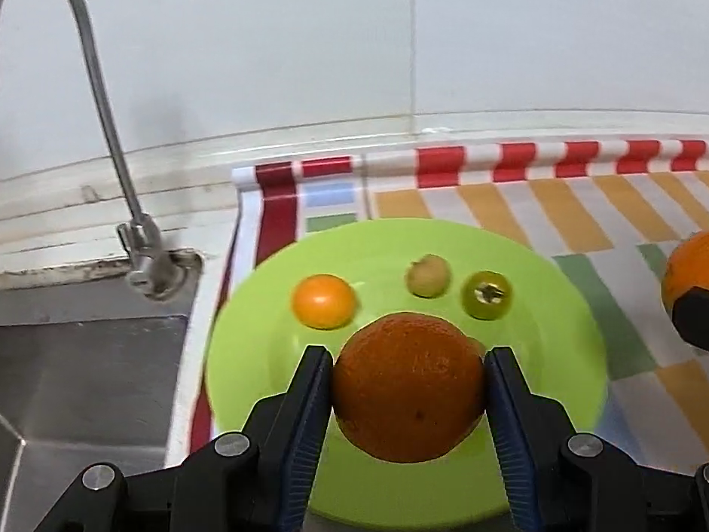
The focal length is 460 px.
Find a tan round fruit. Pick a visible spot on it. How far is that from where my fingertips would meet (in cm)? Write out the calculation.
Where the fingertips would meet: at (406, 361), depth ≈ 13.1 cm
Tan round fruit: at (428, 275), depth ≈ 28.3 cm
Ahead = object depth - fingertip depth = 28.3 - 13.1 = 15.2 cm
Right of the fingertips ≈ 1.3 cm
Down from the fingertips ≈ -1.4 cm
Total distance = √(ahead² + right² + down²) = √(15.2² + 1.3² + (-1.4)²) = 15.3 cm
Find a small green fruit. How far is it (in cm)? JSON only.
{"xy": [487, 295], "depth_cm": 26.7}
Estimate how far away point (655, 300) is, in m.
0.294
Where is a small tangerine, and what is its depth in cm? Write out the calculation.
Pixel: (325, 303)
Edges: (291, 301), (357, 301)
Apparent size = 357 - 291 = 66 px
Real size ≈ 3.8 cm
Distance from the camera = focal length · real size / apparent size = 460 · 3.8 / 66 = 26.5 cm
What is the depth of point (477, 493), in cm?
17.9
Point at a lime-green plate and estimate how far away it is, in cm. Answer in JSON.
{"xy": [256, 347], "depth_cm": 24.5}
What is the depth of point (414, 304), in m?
0.288
